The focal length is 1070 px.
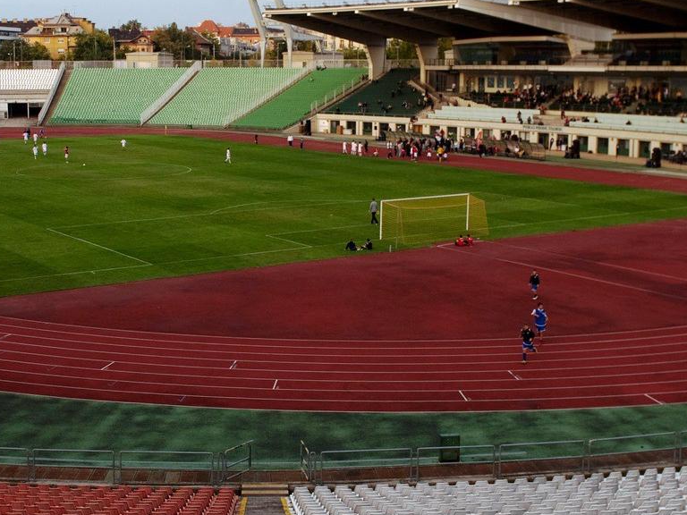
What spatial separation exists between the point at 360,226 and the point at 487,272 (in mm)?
10435

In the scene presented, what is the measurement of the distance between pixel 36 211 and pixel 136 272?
15.3 meters

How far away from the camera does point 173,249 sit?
42.3 metres

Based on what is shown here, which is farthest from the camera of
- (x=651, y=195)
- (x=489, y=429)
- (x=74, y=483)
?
(x=651, y=195)

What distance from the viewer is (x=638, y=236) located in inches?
1849

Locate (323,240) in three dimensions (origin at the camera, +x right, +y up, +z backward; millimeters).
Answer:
(-865, 729, -45100)

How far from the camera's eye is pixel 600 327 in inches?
1253

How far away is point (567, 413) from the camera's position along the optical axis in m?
24.8

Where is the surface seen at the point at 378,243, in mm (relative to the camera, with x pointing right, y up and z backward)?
(1434, 567, -44422)

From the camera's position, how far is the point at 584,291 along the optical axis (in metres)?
36.3

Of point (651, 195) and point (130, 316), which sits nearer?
point (130, 316)

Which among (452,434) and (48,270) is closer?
(452,434)

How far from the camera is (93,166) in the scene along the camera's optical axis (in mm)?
70279

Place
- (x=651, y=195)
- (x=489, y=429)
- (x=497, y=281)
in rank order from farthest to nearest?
(x=651, y=195)
(x=497, y=281)
(x=489, y=429)

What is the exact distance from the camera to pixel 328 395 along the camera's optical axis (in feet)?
84.1

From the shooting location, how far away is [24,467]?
20.6m

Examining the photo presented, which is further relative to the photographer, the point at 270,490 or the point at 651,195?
the point at 651,195

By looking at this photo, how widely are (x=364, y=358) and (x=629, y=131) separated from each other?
55.0 m

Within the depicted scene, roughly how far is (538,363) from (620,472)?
8.20 meters

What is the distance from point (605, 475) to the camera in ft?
65.5

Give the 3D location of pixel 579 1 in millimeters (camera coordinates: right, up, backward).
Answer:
(16890, 18446, -78776)

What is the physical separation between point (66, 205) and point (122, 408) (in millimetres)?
30854

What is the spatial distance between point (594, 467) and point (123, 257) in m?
23.8
